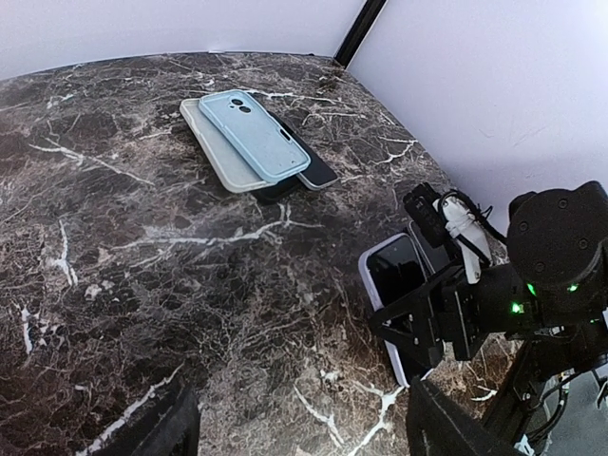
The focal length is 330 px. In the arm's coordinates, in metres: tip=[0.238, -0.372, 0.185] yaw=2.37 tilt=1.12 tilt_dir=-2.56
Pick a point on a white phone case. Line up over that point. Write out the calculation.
White phone case: at (237, 176)
Going straight down, the gripper lands at: (214, 424)
Offset right in the image ~ -0.009 m (measured in the arm's xy plane; from this camera angle, the point appears right of the landing spot)
Offset up in the image ~ 0.241 m
Image right, in the arm's axes = (cos(yaw), sin(yaw)) = (cos(2.37), sin(2.37)) = (-0.717, 0.697)
Image up, in the arm's axes = (-sin(yaw), cos(yaw)) = (-0.697, -0.717)
Move = offset right * image right + offset up * image up = -0.009 * (-0.717, 0.697) + 0.241 * (-0.697, -0.717) = (-0.162, -0.179) m
Target = tip + move = (0.238, -0.372) + (-0.162, -0.179) = (0.076, -0.551) m
Distance to move = sqrt((-0.162)**2 + (-0.179)**2) = 0.241 m
Lined up before moving (within 0.02 m)? 0.241 >= 0.02, so no
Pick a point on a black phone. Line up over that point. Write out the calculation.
Black phone: at (317, 176)
Going straight down, the gripper lands at: (214, 424)
Offset right in the image ~ 0.090 m
Offset up in the image ~ 0.284 m
Image right, in the arm's axes = (cos(yaw), sin(yaw)) = (cos(2.37), sin(2.37)) = (-0.717, 0.697)
Image up, in the arm's axes = (-sin(yaw), cos(yaw)) = (-0.697, -0.717)
Move = offset right * image right + offset up * image up = 0.090 * (-0.717, 0.697) + 0.284 * (-0.697, -0.717) = (-0.262, -0.141) m
Target = tip + move = (0.238, -0.372) + (-0.262, -0.141) = (-0.024, -0.513) m
Distance to move = sqrt((-0.262)**2 + (-0.141)**2) = 0.298 m
Lined up before moving (within 0.02 m)? 0.298 >= 0.02, so no
